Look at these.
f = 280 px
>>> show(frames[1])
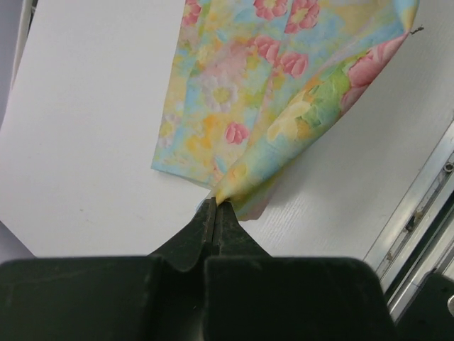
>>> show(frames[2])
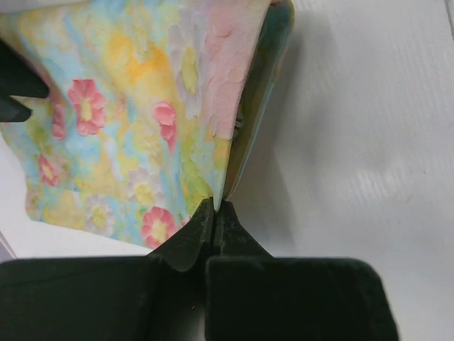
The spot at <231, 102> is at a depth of 11.8 cm.
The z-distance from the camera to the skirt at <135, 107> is 21.5 cm.
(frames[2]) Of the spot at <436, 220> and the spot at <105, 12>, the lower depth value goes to the spot at <436, 220>.
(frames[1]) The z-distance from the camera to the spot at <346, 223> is 30.7 cm.
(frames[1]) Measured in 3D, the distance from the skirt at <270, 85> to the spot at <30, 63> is 48.5 cm.
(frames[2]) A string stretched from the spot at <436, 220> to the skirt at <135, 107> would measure 21.2 cm.
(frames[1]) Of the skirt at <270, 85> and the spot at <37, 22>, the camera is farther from the spot at <37, 22>.
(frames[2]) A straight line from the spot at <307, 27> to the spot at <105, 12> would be 13.8 cm long.
